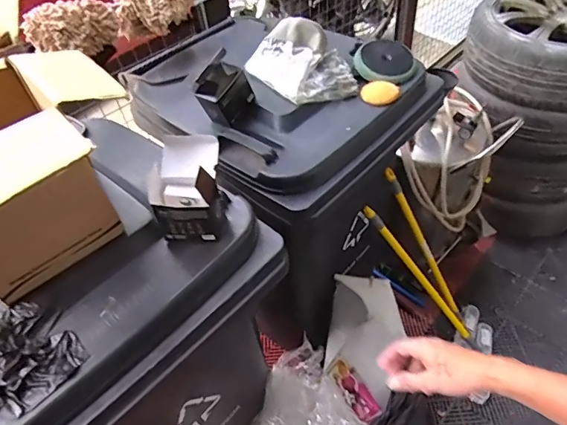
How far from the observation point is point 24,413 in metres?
0.55

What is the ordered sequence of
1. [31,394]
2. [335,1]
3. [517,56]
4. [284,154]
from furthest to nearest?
[335,1] > [517,56] > [284,154] > [31,394]

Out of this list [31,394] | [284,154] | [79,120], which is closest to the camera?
[31,394]

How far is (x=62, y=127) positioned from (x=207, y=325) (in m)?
0.35

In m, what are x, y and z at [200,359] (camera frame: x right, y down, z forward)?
(-0.202, 0.360, 1.057)

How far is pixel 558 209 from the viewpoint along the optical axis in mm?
1733

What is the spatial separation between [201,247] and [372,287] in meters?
0.68

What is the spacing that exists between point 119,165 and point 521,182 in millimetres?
1480

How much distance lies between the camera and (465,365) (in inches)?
20.37

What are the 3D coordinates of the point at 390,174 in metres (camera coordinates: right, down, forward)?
(0.289, -0.102, 1.173)

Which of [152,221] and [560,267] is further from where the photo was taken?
[560,267]

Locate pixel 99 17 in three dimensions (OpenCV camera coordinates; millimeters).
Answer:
(-426, -452, 1003)

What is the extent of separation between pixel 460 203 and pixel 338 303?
0.66 metres

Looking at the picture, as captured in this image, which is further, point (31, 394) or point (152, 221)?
point (152, 221)

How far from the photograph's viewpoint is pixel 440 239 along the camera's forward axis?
5.773 ft

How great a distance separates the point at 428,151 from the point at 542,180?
522 mm

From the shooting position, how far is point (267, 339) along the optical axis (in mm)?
1620

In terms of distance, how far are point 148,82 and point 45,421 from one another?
812 mm

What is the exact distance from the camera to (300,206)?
2.721 feet

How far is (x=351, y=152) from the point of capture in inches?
35.49

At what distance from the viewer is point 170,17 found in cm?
108.9

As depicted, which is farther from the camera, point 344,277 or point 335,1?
point 335,1

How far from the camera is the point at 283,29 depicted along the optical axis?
1.00 m
